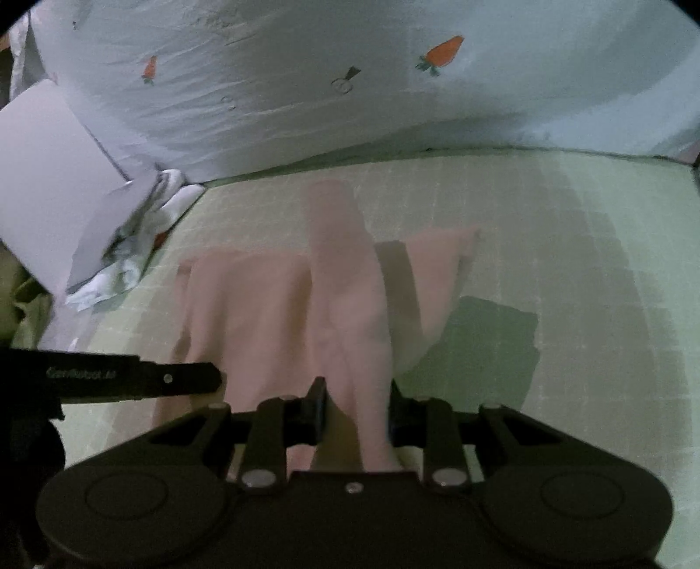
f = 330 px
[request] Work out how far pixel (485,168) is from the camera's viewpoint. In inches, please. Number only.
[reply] 14.2
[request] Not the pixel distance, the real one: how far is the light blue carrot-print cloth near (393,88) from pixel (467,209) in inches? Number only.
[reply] 8.2
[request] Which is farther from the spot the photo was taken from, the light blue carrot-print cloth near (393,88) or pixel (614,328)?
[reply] light blue carrot-print cloth near (393,88)
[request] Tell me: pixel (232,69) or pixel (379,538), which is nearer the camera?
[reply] pixel (379,538)
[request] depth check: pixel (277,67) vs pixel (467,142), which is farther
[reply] pixel (467,142)
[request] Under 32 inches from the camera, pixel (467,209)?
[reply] yes
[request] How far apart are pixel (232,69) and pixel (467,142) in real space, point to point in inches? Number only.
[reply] 14.1
